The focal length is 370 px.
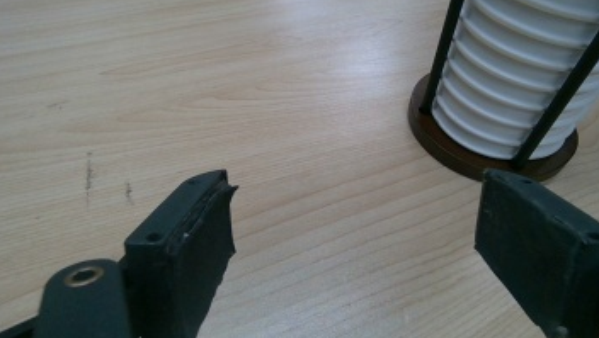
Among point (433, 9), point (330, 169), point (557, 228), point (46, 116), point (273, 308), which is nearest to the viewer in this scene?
point (557, 228)

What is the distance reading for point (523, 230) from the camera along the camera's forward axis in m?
0.08

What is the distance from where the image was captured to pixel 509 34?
167mm

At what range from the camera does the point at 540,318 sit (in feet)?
0.25

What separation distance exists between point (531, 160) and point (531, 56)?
0.07m

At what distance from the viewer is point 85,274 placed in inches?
2.60

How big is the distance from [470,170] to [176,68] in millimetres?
221

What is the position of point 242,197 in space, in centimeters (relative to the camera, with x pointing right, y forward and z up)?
(-3.2, 20.9, -1.6)

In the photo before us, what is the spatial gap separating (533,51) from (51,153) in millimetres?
269

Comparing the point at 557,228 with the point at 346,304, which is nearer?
the point at 557,228

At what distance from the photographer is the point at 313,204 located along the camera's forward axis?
0.21 m

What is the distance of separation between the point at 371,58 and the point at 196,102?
0.467 ft

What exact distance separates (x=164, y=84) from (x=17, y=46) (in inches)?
5.16

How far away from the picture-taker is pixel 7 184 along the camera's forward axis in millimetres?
214

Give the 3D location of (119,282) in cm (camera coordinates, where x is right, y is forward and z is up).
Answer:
(-3.0, 6.3, -1.9)

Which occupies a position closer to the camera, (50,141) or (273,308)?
(273,308)

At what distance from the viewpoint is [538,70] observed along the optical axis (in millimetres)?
168

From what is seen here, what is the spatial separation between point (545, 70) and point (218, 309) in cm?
18.8

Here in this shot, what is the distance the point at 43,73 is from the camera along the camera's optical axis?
27.9cm

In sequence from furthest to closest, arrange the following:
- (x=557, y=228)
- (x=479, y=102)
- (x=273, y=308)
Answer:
1. (x=479, y=102)
2. (x=273, y=308)
3. (x=557, y=228)

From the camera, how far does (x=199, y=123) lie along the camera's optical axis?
24.7 cm

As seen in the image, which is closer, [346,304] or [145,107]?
[346,304]

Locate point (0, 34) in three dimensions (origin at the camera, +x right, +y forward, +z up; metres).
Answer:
(-0.242, 0.310, 0.109)
